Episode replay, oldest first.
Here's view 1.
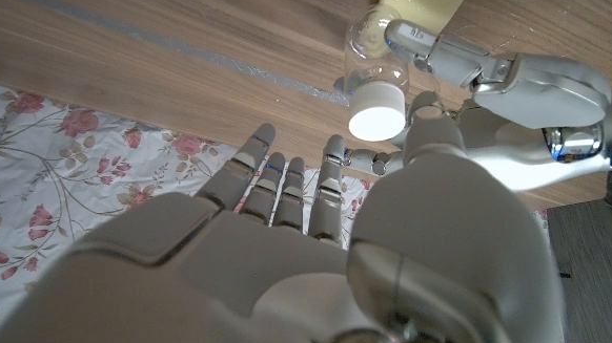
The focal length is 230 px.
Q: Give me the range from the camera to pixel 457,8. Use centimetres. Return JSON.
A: {"result_cm": 21.5}
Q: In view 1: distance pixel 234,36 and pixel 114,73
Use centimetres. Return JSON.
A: {"result_cm": 23.9}
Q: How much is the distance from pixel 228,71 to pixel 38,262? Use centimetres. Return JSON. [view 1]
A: {"result_cm": 46.2}
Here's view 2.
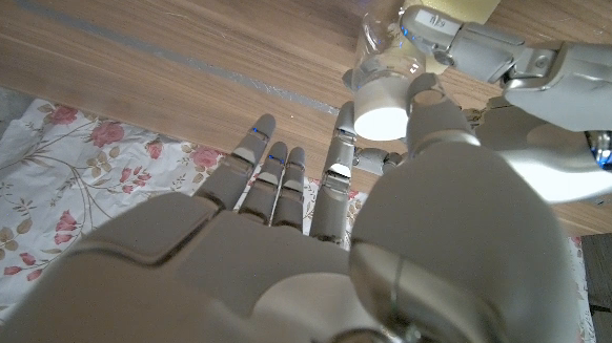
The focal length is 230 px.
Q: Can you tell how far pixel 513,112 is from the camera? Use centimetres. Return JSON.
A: {"result_cm": 17.6}
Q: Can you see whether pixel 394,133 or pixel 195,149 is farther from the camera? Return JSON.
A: {"result": "pixel 195,149"}
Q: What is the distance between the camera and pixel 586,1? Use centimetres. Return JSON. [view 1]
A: {"result_cm": 21.2}
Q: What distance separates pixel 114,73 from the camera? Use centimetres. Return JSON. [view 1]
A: {"result_cm": 39.0}
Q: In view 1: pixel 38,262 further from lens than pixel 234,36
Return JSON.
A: {"result": true}
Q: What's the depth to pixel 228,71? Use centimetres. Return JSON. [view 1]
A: {"result_cm": 35.3}
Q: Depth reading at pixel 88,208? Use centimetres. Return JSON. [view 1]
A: {"result_cm": 46.5}
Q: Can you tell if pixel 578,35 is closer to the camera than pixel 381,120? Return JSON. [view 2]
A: {"result": false}
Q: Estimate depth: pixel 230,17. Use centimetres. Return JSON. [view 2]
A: {"result_cm": 26.8}
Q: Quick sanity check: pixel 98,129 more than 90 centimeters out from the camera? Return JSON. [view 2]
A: {"result": false}
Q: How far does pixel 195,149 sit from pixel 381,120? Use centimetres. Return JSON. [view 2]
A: {"result_cm": 52.6}
